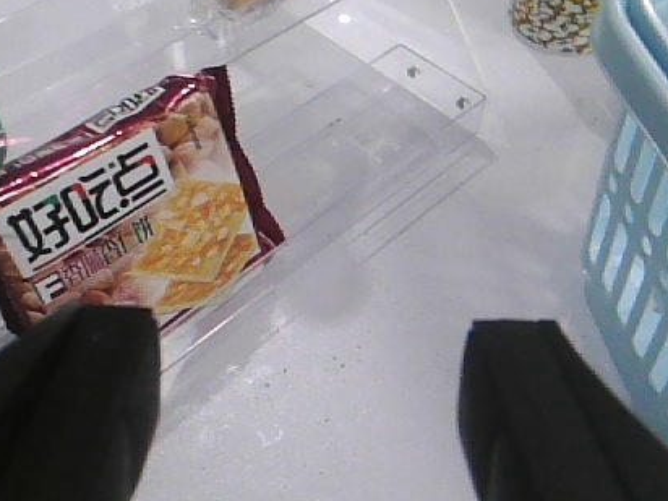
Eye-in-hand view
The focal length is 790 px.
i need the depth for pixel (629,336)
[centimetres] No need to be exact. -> Roughly 40 cm from the viewpoint.
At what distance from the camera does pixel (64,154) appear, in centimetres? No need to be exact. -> I'd estimate 34 cm.
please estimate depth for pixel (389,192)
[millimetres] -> 495 mm from the camera.
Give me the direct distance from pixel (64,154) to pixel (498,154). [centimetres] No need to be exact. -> Roughly 28 cm in a straight line.
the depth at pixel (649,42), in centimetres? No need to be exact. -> That's 30 cm.
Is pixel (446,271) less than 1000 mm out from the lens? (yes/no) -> Yes.
